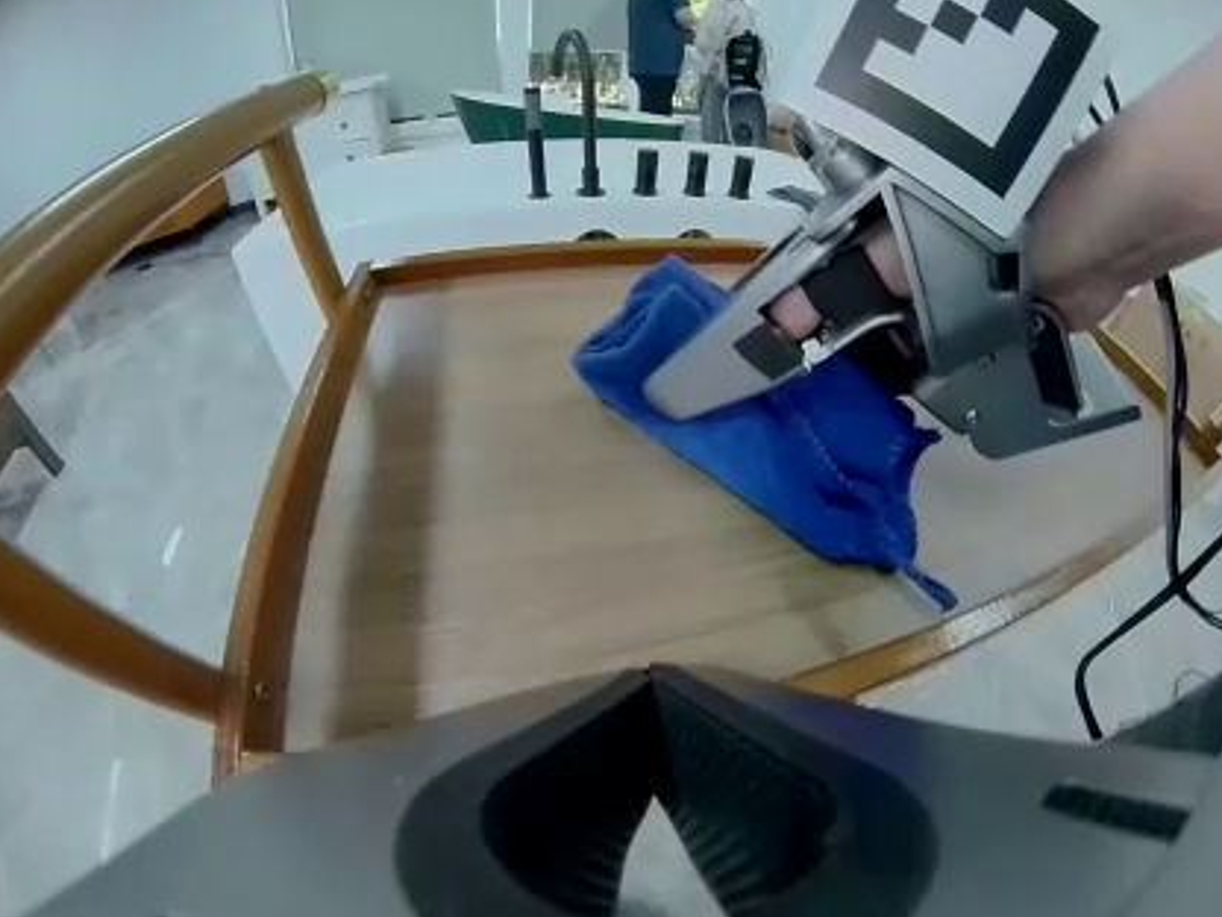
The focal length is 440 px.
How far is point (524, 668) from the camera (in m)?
0.13
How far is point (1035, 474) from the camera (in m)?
0.21
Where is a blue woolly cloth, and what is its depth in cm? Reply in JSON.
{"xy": [821, 454], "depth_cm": 16.3}
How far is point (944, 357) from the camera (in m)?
0.11
